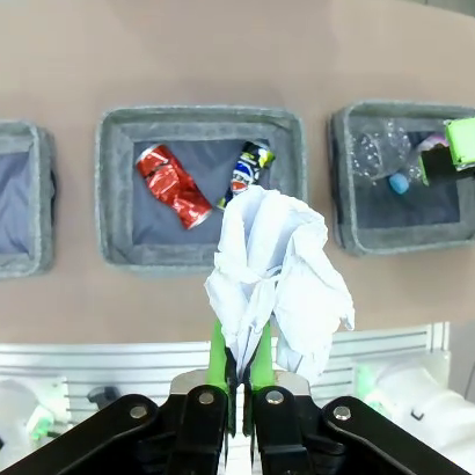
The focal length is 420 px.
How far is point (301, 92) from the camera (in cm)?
64.2
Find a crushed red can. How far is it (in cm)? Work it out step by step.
Location: (172, 185)
Edges: (144, 150), (201, 222)
Apparent span = sqrt((201 - 144)^2 + (222 - 150)^2) = 92 px
True span: about 12.9 cm
Depth = focal length * true span / apparent span = 420 * 12.9 / 92 = 58.9 cm
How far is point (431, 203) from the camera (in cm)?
65.9
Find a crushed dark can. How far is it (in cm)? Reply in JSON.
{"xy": [256, 156], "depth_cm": 58.7}
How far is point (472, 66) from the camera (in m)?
0.665
